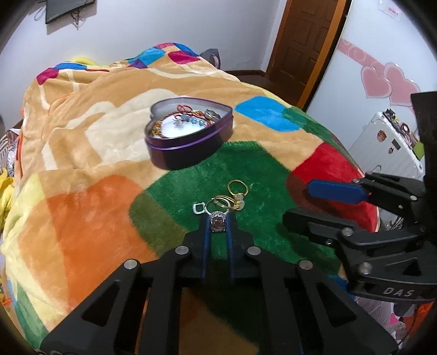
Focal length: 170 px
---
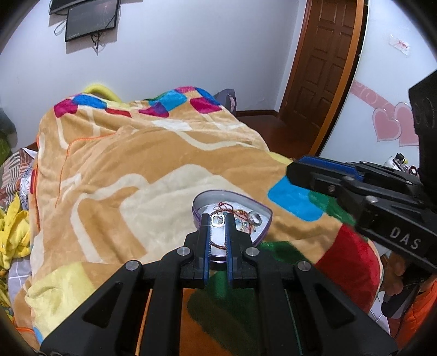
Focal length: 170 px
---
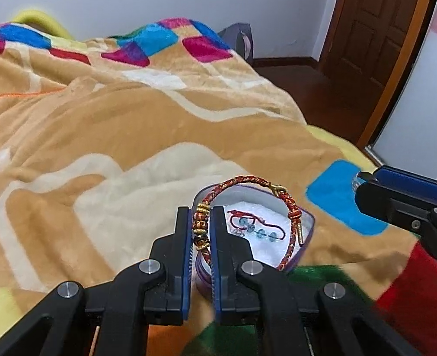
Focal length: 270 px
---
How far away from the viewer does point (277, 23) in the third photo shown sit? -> Measured from the camera, point (277, 23) in the third photo shown is 1639 mm away.
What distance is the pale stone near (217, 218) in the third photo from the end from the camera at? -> The pale stone near (217, 218) in the third photo from the end appears at a camera distance of 123 mm.
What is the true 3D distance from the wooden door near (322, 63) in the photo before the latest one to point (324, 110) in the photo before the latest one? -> The straight-line distance between the wooden door near (322, 63) in the photo before the latest one and point (324, 110) in the photo before the latest one is 543 mm.
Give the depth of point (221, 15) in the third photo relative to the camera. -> Point (221, 15) in the third photo sits 1404 mm from the camera.
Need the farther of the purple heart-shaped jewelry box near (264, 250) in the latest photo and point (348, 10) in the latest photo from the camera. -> Of the two, the purple heart-shaped jewelry box near (264, 250) in the latest photo and point (348, 10) in the latest photo, the farther is point (348, 10) in the latest photo.
